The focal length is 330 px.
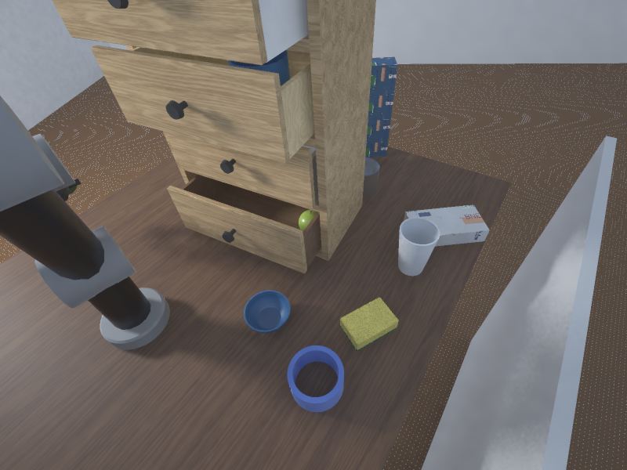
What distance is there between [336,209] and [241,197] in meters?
0.324

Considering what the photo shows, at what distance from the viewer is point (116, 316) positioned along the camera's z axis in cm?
59.5

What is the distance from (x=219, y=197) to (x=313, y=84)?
0.516m

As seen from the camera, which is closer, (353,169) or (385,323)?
(385,323)

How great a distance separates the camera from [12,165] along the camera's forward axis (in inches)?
11.41

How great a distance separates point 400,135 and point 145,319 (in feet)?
8.095

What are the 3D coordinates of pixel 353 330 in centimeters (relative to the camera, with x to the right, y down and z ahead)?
(7.4, 17.6, 60.5)

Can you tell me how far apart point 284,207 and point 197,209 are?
0.221 metres

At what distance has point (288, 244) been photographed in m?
0.666

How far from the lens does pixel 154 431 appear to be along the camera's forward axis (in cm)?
54.1

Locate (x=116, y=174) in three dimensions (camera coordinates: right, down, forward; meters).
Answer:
(-1.510, -0.465, 2.528)

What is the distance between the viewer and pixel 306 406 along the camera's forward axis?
536 millimetres

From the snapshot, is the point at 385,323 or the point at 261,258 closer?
the point at 385,323

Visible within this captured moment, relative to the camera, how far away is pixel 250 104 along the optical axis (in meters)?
0.449

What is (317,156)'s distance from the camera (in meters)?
0.562

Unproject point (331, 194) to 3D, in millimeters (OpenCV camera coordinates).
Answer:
(36, -79, 643)

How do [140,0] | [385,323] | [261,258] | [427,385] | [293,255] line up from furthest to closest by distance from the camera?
1. [427,385]
2. [261,258]
3. [293,255]
4. [385,323]
5. [140,0]

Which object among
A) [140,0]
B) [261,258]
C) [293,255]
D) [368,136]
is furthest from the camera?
[368,136]

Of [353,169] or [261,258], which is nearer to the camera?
[353,169]

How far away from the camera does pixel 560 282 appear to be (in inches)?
22.29

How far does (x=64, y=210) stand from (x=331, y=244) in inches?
19.07

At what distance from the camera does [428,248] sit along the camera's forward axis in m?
0.639

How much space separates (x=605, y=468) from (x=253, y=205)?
4.911 ft
